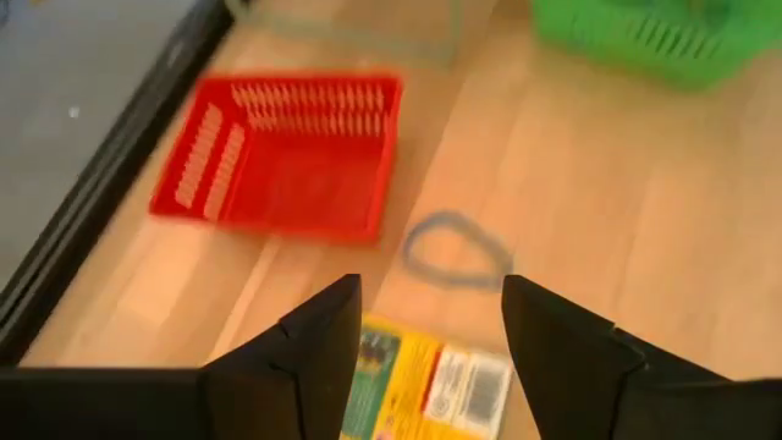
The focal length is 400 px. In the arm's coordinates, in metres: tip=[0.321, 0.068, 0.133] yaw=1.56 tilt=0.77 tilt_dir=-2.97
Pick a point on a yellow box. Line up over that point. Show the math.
Yellow box: at (427, 385)
Where the gripper would land: (454, 346)
Gap right in the picture ≈ -0.017 m
Gap up in the picture ≈ -0.021 m
Picture right, in the arm's axes = (cos(yaw), sin(yaw)) = (cos(1.56), sin(1.56)) = (0.011, 1.000)
Picture up, in the arm's axes = (-sin(yaw), cos(yaw)) = (-1.000, 0.011)
Move = gap right × picture right + gap up × picture up = -0.017 × (0.011, 1.000) + (-0.021) × (-1.000, 0.011) = (0.021, -0.017) m
Target = tip + move = (0.321, 0.068) + (0.021, -0.017) = (0.342, 0.051) m
Length of the move = √(0.021² + (-0.017)²) = 0.027 m
Already lined up (within 0.02 m)? 0.027 ≥ 0.02, so no
